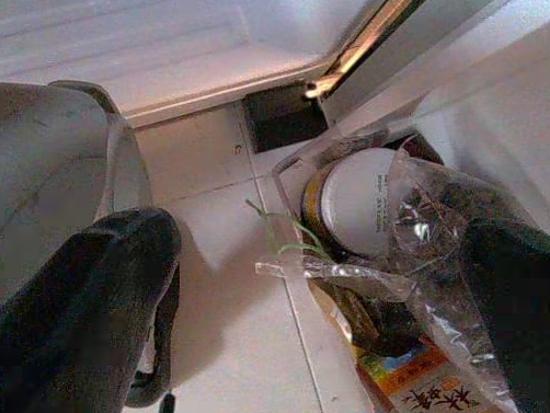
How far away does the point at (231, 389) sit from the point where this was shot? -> Close to 564 millimeters.
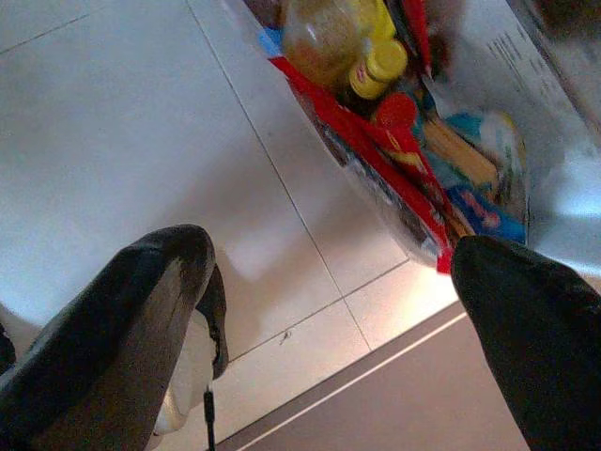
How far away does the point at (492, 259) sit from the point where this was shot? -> Close to 82 millimeters.
